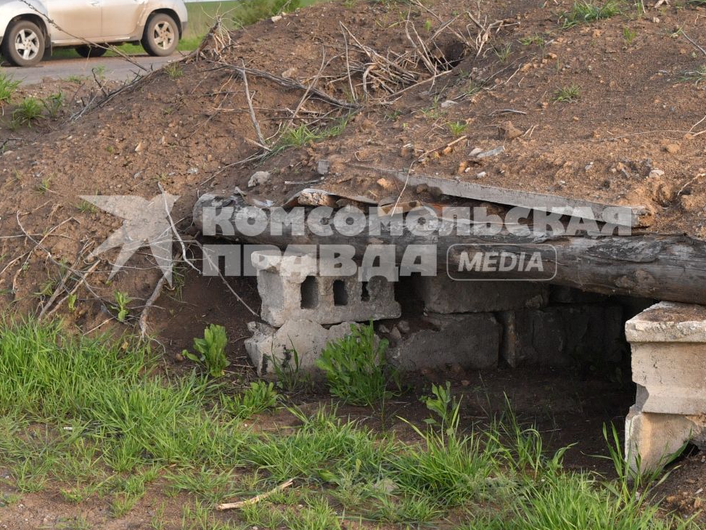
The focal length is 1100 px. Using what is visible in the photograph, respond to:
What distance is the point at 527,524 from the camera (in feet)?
11.7

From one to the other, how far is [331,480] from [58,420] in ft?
4.53

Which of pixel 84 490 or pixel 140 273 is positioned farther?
pixel 140 273

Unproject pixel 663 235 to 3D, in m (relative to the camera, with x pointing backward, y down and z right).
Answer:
(-4.21, -0.11, 1.19)

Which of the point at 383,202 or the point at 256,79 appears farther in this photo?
the point at 256,79

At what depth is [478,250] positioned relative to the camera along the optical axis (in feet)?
15.5

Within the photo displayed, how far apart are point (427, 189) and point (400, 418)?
105 cm

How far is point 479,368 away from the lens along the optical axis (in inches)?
218

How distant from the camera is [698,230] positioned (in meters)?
4.16

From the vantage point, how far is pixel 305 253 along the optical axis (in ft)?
17.4

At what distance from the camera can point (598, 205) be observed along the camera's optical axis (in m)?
4.43

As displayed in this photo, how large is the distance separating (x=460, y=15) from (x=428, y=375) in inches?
112

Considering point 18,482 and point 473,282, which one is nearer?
point 18,482

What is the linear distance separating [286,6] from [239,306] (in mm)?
3397

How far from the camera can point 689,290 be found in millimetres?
4038

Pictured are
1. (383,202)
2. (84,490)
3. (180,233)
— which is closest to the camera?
(84,490)

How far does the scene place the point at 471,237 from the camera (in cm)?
474

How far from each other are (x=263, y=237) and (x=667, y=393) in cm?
223

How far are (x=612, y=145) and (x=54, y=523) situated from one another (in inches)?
113

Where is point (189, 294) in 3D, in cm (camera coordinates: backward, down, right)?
(-581, 15, -87)

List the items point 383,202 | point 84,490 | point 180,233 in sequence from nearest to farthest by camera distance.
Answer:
point 84,490, point 383,202, point 180,233

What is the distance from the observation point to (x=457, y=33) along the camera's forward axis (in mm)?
7033

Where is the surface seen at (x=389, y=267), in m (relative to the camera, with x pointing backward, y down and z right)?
(-5.23, 0.01, 0.17)
